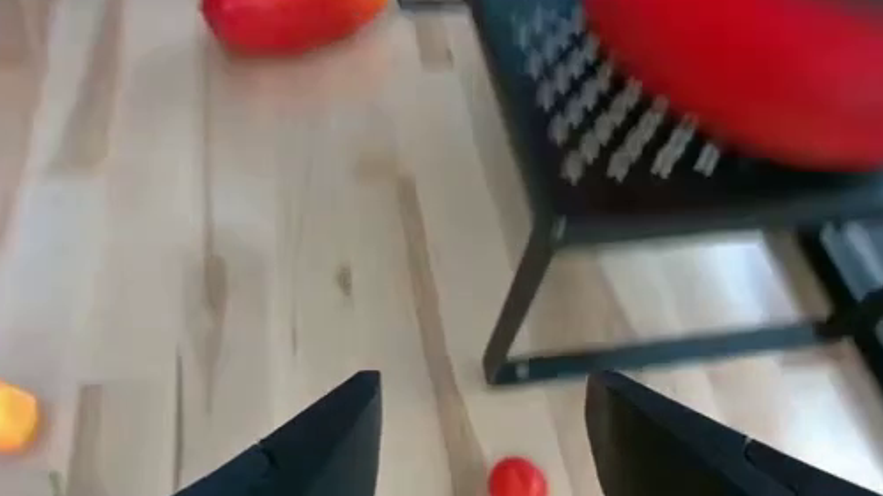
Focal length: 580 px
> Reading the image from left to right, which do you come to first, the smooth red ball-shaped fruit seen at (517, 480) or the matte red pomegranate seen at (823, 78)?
the smooth red ball-shaped fruit
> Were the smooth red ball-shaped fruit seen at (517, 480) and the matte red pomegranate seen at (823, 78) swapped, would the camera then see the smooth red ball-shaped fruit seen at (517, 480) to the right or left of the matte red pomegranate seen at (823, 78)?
right
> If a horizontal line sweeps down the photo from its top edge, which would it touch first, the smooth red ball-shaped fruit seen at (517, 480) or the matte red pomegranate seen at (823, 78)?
the matte red pomegranate
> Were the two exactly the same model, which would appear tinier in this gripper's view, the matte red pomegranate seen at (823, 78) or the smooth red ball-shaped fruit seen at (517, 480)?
the smooth red ball-shaped fruit
